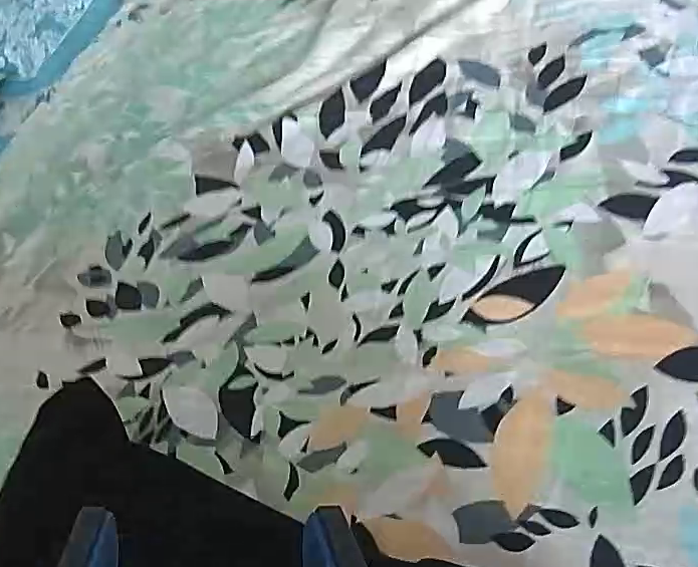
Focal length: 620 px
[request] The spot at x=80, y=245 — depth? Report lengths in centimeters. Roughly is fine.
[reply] 52 cm
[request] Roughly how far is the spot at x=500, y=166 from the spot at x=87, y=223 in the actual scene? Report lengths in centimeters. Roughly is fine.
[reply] 37 cm
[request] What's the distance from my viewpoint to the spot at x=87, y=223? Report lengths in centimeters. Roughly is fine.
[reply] 54 cm
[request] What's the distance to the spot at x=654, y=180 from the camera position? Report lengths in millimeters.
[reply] 322 mm
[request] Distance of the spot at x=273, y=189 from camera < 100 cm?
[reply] yes
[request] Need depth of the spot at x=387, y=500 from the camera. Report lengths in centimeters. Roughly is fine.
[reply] 26 cm
